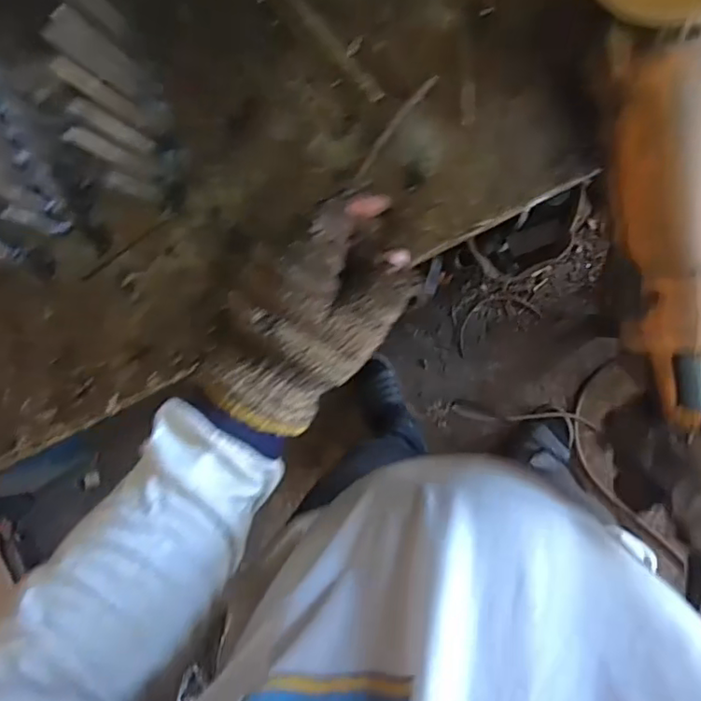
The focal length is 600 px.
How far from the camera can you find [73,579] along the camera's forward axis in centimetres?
32.5

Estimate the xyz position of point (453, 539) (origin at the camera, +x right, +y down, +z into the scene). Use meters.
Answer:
(0.051, 0.092, 0.300)

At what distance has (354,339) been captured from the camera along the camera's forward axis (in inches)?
14.01

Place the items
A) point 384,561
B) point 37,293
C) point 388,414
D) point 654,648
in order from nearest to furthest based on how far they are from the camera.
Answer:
point 654,648
point 384,561
point 37,293
point 388,414

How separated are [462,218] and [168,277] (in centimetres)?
22.4

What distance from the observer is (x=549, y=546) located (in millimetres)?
308

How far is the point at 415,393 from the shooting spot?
1.31 m

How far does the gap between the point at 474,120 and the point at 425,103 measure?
39mm

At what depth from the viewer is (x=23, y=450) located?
18.84 inches

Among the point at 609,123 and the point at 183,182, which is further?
the point at 183,182

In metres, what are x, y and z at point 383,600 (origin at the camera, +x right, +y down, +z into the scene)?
(0.016, 0.112, 0.281)

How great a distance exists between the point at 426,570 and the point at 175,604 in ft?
0.48

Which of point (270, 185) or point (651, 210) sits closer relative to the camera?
point (651, 210)

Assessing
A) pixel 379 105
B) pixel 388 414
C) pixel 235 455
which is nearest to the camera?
pixel 235 455

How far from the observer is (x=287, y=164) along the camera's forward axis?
445mm

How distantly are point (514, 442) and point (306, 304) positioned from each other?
1.03m

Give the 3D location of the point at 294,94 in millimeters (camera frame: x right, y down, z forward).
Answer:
(-42, -195, 442)

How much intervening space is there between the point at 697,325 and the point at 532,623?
0.18 metres

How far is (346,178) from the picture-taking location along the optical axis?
433 millimetres

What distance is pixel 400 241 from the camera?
42.2 centimetres

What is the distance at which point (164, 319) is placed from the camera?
45.8 centimetres

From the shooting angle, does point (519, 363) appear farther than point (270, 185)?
Yes

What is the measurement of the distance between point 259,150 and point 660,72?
0.925 ft
